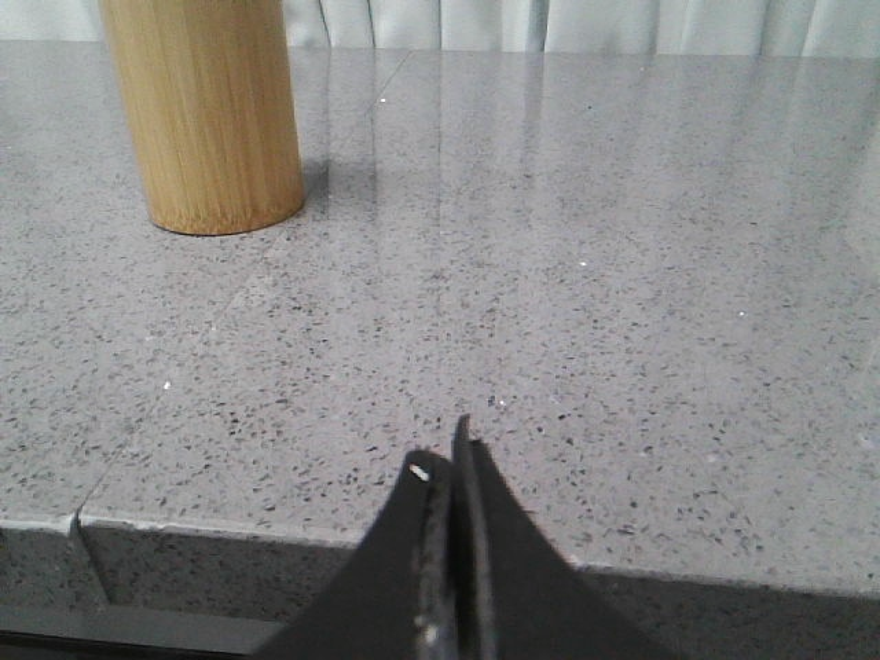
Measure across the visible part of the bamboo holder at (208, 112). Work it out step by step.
Actual size ~ 7.6 cm
Edges: (127, 122), (292, 101)
Size in the image = sqrt((292 - 127)**2 + (122 - 101)**2) = 166 px
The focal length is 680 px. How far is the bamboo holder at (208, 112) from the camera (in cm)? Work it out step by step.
Depth = focal length * actual size / size in the image = 680 * 7.6 / 166 = 31.1 cm
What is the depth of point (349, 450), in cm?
20.7
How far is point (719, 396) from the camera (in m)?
0.229
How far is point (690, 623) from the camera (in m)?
0.176
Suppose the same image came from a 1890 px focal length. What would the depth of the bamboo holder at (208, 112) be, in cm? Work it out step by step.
Depth = focal length * actual size / size in the image = 1890 * 7.6 / 166 = 86.5 cm
